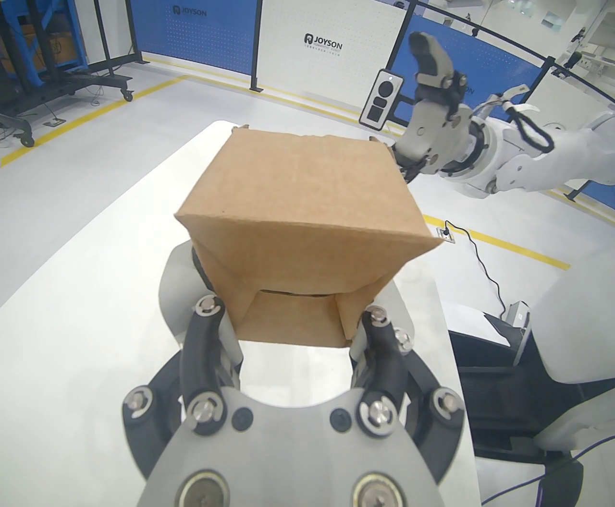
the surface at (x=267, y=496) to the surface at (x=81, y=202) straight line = 62.2 inches
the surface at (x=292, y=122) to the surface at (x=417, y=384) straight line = 106.4 inches
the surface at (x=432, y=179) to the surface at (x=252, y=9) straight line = 98.9 inches
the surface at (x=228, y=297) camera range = 3.9 inches
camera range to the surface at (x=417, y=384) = 3.0 inches
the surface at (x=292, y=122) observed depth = 92.8 inches
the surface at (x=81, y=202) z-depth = 44.6 inches
